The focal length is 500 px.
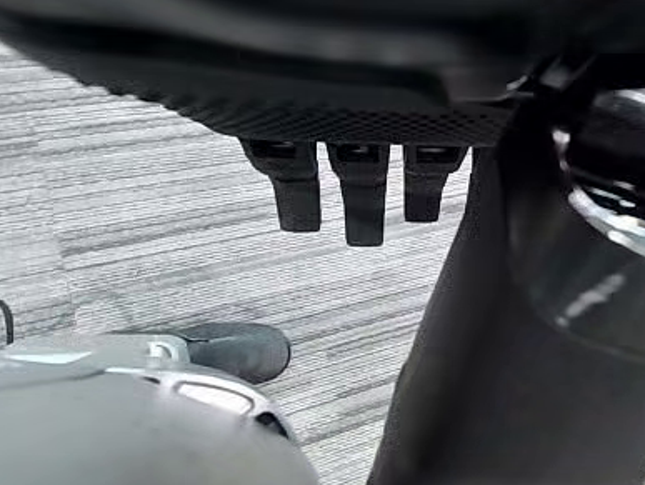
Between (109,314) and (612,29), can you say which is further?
(109,314)

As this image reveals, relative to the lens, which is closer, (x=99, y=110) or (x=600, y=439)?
(x=600, y=439)

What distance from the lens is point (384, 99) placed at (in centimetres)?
6.4

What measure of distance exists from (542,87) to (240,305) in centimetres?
55.6

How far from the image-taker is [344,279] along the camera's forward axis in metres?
0.60

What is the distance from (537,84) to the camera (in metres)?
0.06

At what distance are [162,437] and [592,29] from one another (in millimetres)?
106

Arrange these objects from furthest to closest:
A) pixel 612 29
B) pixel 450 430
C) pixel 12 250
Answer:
1. pixel 12 250
2. pixel 450 430
3. pixel 612 29

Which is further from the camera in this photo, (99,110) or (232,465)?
(99,110)

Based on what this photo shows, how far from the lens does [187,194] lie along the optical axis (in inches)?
23.32

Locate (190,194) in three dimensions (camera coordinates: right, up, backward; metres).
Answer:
(-0.139, 0.053, -0.593)

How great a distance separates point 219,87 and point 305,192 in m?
0.08

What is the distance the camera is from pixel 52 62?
6.3cm

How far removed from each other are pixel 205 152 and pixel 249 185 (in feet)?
0.19

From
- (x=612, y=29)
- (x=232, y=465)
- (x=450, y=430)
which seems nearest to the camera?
(x=612, y=29)

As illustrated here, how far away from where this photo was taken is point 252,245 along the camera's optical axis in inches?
23.47

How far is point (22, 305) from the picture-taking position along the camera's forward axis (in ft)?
1.91

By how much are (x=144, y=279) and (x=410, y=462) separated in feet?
1.78

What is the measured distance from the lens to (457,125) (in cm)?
7.6

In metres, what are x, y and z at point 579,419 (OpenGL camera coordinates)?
(0.031, -0.022, -0.057)

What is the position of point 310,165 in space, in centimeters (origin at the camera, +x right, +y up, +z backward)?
(-0.2, 1.9, -12.7)

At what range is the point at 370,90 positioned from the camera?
62 mm

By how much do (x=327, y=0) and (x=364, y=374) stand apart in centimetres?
58.9
